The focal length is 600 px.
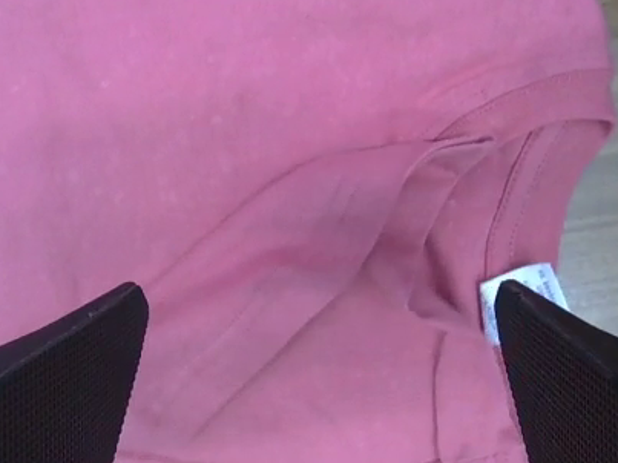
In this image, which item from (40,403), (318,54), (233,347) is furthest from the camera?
(233,347)

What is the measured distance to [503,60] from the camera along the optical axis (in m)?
0.23

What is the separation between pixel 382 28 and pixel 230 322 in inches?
5.14

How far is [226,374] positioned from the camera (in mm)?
251

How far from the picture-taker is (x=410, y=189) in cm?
23.6

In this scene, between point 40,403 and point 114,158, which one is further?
point 114,158

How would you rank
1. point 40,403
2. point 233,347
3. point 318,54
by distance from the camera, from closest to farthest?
point 40,403 < point 318,54 < point 233,347

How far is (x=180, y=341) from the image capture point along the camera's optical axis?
24.9 centimetres

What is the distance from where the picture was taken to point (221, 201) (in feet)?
0.78

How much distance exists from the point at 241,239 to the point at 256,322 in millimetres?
35

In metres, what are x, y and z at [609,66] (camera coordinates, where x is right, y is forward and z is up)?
(0.117, 0.225, 0.064)

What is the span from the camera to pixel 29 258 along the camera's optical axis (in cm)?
24.5

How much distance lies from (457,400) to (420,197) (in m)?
0.09

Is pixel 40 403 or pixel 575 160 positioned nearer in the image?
pixel 40 403

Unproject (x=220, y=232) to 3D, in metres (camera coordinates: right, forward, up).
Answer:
(-0.035, 0.241, 0.000)

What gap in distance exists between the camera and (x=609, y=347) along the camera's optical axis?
0.10 metres

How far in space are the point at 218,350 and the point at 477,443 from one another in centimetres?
11.6

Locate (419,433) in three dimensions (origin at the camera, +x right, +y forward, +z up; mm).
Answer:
(47, 253, -85)

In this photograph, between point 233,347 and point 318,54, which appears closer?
point 318,54

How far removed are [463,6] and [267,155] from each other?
9.4 cm

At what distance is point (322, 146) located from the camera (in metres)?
0.23

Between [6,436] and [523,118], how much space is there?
7.99 inches

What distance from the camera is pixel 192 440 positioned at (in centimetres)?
25.6
